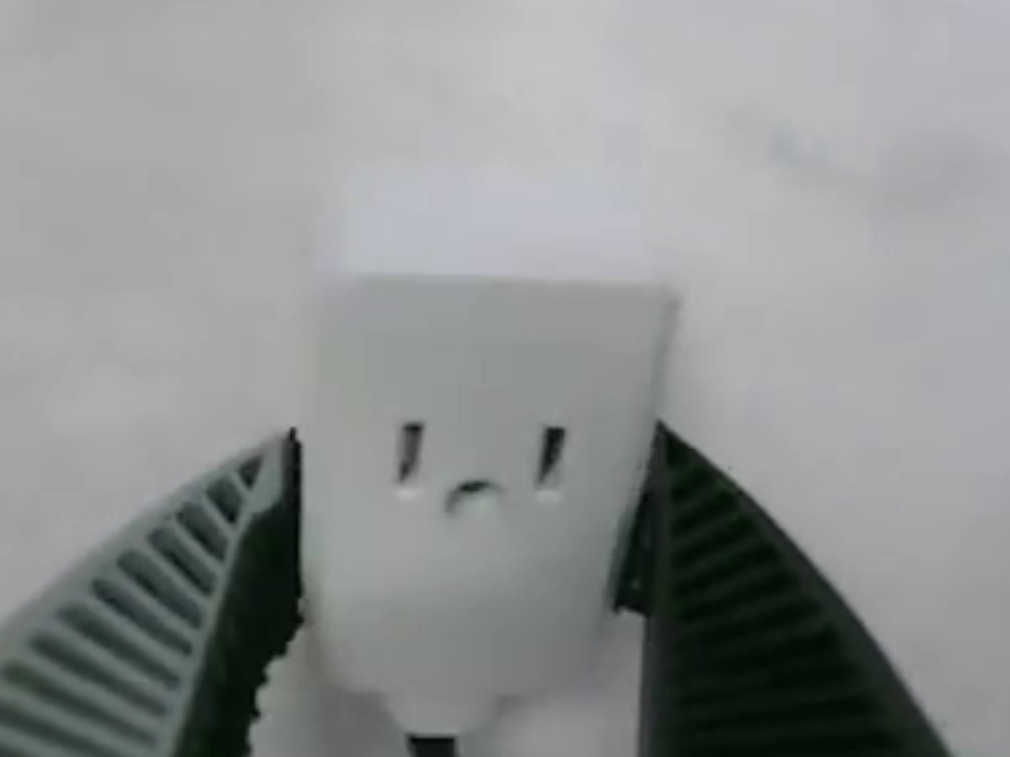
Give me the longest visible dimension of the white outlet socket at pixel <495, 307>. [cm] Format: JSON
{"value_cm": 5.5}
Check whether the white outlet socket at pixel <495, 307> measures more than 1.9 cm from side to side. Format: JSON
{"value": true}
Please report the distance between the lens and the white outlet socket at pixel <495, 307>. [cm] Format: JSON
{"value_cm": 10.0}
